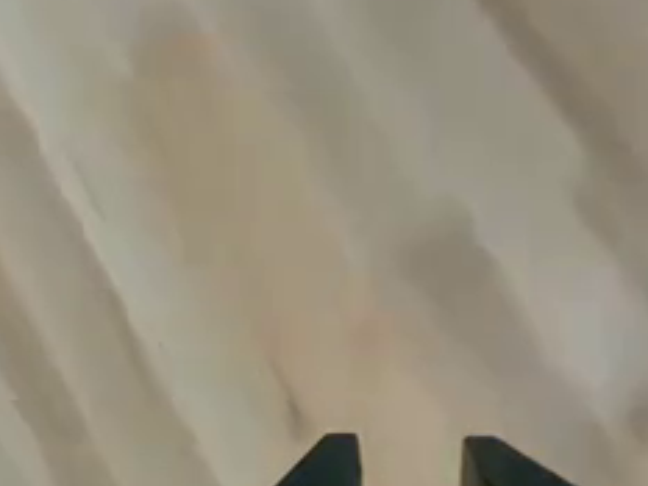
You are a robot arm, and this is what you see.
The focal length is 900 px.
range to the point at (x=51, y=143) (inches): 15
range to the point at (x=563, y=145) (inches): 11
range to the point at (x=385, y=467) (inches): 12
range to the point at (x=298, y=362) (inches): 13
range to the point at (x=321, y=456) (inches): 4
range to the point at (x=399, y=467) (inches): 12
